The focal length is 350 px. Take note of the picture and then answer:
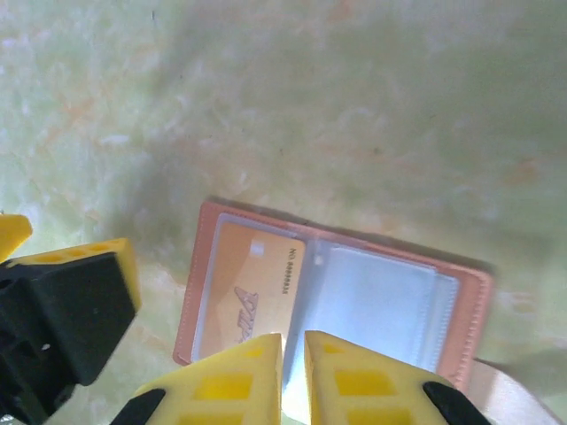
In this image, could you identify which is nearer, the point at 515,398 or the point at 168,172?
the point at 515,398

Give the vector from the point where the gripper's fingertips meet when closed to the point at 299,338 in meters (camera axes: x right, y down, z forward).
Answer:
(0.006, 0.032, 0.096)

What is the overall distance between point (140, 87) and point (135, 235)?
0.339 feet

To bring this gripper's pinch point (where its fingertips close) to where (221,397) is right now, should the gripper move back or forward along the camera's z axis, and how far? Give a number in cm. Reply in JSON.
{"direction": "back", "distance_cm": 2.3}

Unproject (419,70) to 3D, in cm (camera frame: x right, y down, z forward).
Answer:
(6.6, -7.0, 16.9)

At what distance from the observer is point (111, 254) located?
155 mm

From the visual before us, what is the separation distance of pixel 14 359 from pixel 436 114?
20.3 centimetres

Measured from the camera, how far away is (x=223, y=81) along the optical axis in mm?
213

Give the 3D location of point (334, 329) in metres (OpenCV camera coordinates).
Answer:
(0.026, 0.062, 0.182)

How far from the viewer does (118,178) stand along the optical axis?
0.246m

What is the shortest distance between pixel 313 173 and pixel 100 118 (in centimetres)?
17.3

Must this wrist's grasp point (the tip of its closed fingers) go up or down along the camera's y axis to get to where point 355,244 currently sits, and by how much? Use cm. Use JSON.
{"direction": "up", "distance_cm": 2.0}

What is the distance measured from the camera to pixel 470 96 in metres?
0.160

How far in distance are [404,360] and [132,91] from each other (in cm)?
24.1

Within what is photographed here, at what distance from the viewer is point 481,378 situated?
0.516 ft

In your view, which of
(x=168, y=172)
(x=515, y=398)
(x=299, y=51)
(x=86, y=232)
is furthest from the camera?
(x=86, y=232)

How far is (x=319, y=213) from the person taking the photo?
188mm

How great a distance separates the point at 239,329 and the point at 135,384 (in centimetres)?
9.9

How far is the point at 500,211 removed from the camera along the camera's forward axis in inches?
6.11

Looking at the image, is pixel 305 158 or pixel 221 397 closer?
pixel 221 397

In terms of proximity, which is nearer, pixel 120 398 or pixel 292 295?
pixel 292 295

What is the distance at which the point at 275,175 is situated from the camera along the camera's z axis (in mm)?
198

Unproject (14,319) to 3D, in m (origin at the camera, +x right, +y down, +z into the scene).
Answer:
(-0.097, 0.038, 0.122)

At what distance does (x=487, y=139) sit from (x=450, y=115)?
2.0 centimetres

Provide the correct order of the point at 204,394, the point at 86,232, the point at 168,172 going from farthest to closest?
the point at 86,232
the point at 168,172
the point at 204,394

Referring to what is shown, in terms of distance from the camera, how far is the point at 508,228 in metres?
0.154

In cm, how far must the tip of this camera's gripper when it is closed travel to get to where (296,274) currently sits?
9.7
